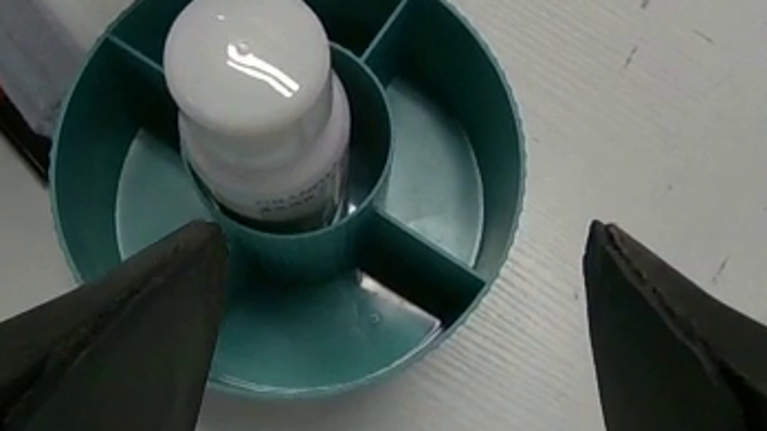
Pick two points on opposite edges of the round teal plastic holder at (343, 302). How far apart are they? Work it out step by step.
Real size ≈ 15.1 cm
Edge pixels: (115, 20), (470, 309)
Size in the image = √((470 - 115)² + (309 - 20)²) = 458 px
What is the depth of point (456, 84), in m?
0.328
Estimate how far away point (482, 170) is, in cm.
34.2
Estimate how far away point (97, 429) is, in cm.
9.7
